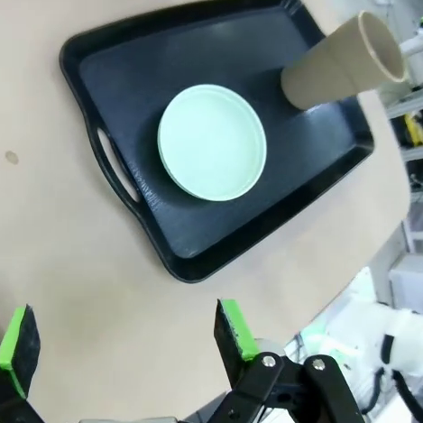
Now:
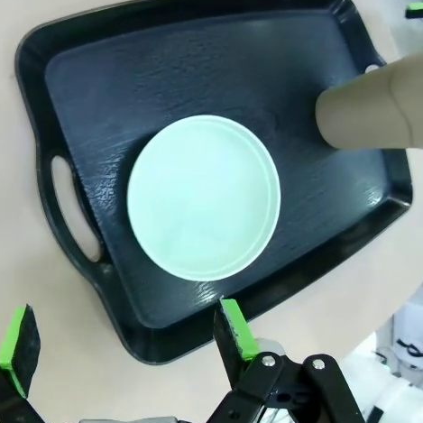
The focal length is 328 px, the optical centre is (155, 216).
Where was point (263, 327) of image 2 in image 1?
[272, 255]
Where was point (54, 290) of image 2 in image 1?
[104, 234]
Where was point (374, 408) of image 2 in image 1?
[385, 336]
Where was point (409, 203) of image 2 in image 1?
[372, 147]
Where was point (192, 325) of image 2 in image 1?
[216, 252]
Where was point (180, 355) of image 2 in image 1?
[212, 273]
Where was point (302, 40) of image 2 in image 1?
[263, 31]
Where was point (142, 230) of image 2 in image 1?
[173, 165]
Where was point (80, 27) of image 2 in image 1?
[103, 35]
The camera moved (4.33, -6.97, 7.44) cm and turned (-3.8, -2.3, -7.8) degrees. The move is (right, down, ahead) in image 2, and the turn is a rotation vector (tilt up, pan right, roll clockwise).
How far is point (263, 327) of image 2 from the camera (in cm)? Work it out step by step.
Match in image 1: (272, 255)
Lens distortion: too large to triangulate
Depth ≈ 30.9 cm
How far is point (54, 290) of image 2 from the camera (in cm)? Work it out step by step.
Match in image 1: (104, 234)
Lens distortion: too large to triangulate
Depth ≈ 25.4 cm
